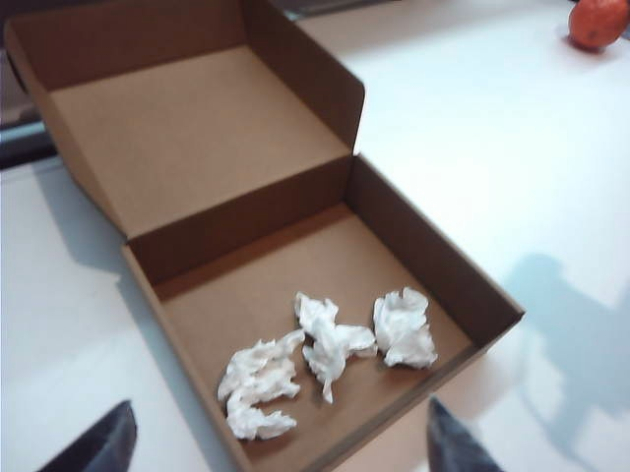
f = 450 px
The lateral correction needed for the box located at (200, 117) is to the left.
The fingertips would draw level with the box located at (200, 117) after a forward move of 31.7 centimetres.
